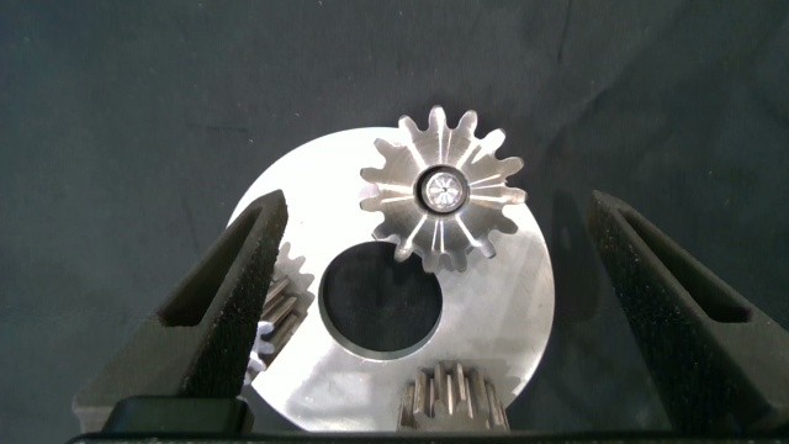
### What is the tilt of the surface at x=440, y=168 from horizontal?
2 degrees

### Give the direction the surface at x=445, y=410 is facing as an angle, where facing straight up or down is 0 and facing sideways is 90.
65 degrees

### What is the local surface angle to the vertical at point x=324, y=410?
86 degrees

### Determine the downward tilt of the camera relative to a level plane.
79 degrees

